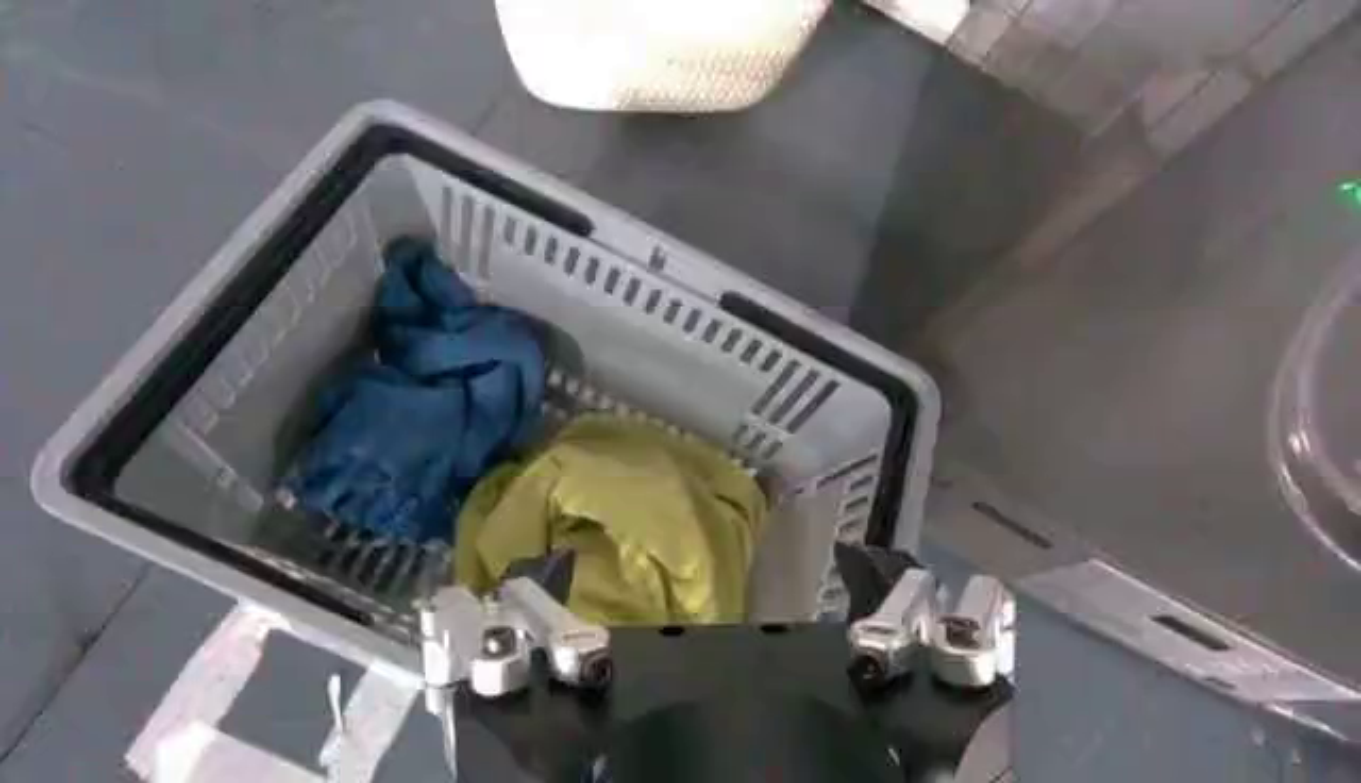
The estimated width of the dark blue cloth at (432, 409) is 13.2 cm.
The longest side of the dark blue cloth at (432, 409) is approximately 19.3 cm.
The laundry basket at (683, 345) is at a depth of 54.9 cm.
